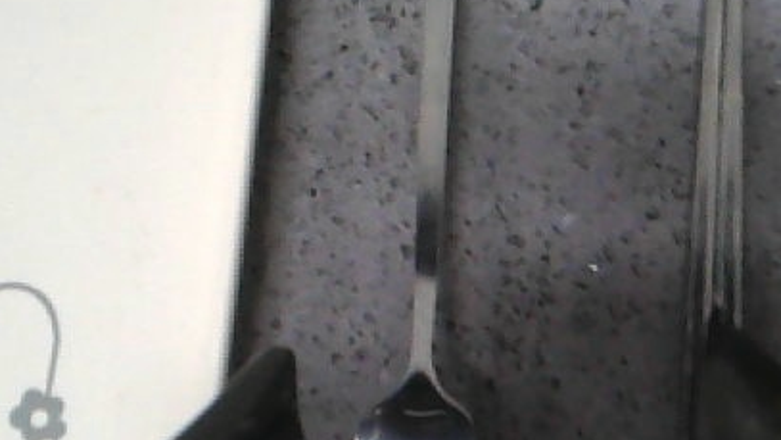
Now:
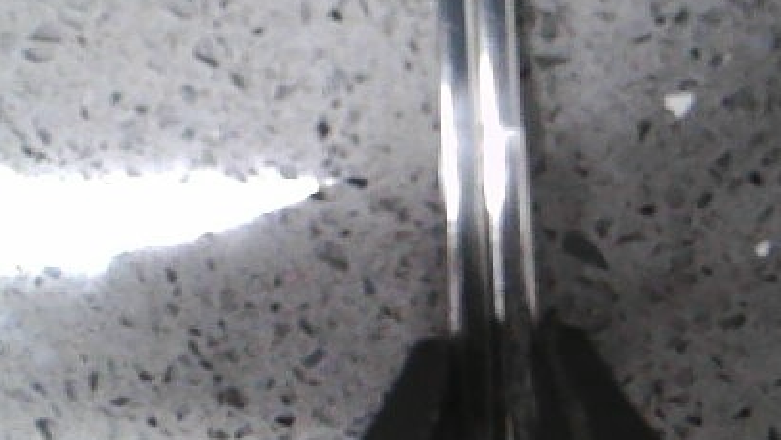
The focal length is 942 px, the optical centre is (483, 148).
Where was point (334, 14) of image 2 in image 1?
[595, 32]
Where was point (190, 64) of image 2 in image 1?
[519, 50]
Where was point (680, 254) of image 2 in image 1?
[776, 172]
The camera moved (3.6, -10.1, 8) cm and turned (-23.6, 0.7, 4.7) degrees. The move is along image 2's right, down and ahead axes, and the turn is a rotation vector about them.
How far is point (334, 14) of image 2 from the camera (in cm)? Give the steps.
Same point in image 1: (595, 32)
Lens distortion: small
With the camera's turn undone = (595, 32) rotated by (23.6, -0.7, -4.7) degrees = (570, -419)
Disparity in y = -419 - 14 = -433 px
Pixels from centre = -419 - 148 = -567 px
Depth = (focal length * move down - pixels from centre * move ahead) / disparity = (942 * (-10.1) - (-567) * 8) / (-433) = (-9514.2 - (-4536)) / (-433) = -4978.2 / (-433) = 11.5 cm
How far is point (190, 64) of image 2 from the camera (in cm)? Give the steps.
Same point in image 1: (519, 50)
Lens distortion: small
With the camera's turn undone = (519, 50) rotated by (23.6, -0.7, -4.7) degrees = (485, -388)
Disparity in y = -388 - 64 = -452 px
Pixels from centre = -388 - 148 = -536 px
Depth = (focal length * move down - pixels from centre * move ahead) / disparity = (942 * (-10.1) - (-536) * 8) / (-452) = (-9514.2 - (-4288)) / (-452) = -5226.2 / (-452) = 11.6 cm
